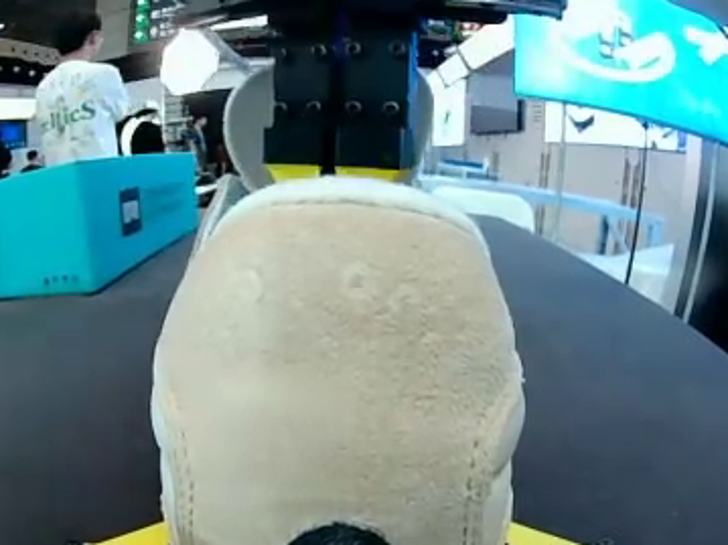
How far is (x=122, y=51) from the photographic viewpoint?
5069mm

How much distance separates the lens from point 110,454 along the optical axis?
6.32 inches

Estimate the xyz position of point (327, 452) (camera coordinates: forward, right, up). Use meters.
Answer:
(0.070, -0.006, -0.031)

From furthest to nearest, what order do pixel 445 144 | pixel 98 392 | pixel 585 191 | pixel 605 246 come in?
pixel 445 144 → pixel 585 191 → pixel 605 246 → pixel 98 392

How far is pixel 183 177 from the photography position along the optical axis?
0.636m

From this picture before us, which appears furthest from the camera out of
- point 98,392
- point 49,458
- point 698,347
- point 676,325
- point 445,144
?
point 445,144

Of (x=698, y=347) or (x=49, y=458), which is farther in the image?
(x=698, y=347)

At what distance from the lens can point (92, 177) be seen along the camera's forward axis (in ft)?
1.212

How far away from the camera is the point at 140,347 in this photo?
271 millimetres

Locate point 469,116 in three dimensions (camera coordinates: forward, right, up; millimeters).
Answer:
(6045, 1567, 2393)

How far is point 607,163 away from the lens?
357.7 cm

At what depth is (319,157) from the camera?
0.133 m

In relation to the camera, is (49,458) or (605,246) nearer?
(49,458)

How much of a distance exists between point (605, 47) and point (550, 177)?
3.620 metres

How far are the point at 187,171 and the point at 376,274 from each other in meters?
0.673

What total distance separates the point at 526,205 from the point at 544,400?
1.611 meters

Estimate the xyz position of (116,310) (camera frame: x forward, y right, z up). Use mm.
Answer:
(336, -219, -26)

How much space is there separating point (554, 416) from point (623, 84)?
1604 millimetres

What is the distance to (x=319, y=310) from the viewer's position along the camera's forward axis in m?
0.076

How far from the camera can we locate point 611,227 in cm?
261.2

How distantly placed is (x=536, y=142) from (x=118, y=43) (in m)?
5.988

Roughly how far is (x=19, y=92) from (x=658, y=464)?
8099 millimetres
